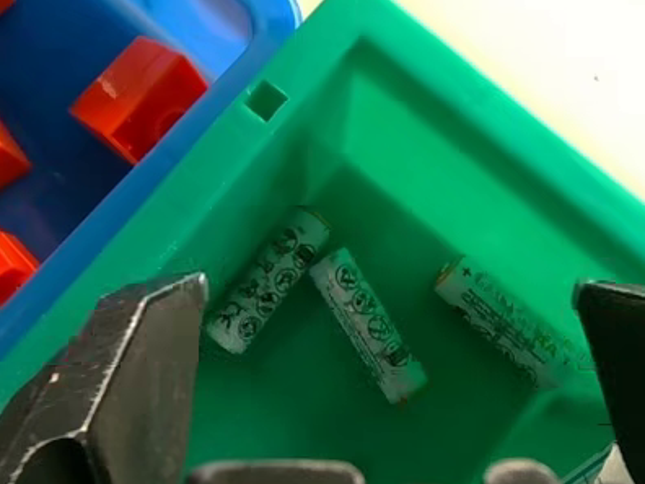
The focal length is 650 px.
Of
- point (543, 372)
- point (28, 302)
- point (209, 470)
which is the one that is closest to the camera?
point (209, 470)

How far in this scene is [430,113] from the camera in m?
0.139

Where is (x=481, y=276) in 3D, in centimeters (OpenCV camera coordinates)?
(4.6, 1.0, 18.5)

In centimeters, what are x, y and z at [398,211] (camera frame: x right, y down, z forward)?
(2.3, -0.9, 19.3)

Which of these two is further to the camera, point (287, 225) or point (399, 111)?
point (287, 225)

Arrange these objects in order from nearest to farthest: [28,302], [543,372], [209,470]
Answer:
[209,470]
[28,302]
[543,372]

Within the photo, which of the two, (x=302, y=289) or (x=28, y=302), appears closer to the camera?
(x=28, y=302)

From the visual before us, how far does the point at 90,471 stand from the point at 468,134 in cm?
10.1

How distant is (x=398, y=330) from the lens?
185 mm

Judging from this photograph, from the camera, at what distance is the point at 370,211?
19.4cm

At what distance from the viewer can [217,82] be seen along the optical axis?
5.54 inches

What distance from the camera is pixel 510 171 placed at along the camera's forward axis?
13.4 cm

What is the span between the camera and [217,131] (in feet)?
0.419

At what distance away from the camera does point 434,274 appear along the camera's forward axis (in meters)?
0.190

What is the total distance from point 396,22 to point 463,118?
0.079 ft

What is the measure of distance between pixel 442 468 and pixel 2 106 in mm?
167

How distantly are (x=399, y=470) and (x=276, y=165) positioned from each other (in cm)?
9.4

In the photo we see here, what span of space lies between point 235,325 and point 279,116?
7.1 cm

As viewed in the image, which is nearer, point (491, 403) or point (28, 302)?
point (28, 302)

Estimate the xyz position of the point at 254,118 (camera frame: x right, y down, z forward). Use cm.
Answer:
(-1.3, -2.4, 12.9)

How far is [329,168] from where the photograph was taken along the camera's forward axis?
0.629 ft

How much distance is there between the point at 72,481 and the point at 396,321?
0.439ft

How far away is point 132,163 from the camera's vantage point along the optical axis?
0.600 ft
